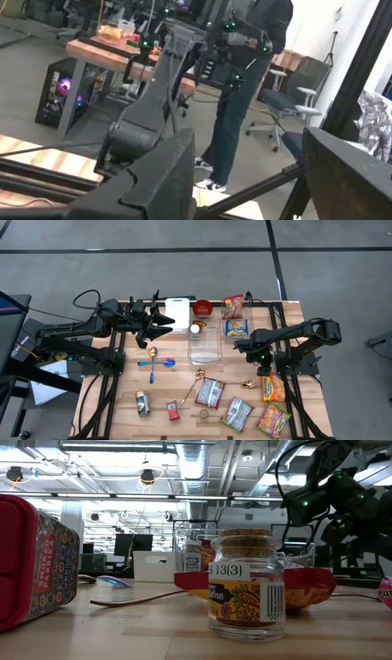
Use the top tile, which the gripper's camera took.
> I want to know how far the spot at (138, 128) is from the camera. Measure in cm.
Its depth is about 46.3 cm.
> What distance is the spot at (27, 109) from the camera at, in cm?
Depth: 271.9 cm.
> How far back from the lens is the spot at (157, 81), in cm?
That's 51.1 cm.
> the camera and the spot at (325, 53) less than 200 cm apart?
No.
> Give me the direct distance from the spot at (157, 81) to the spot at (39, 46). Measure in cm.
Looks like 426.1 cm.
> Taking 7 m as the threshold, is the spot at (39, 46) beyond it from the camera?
No.
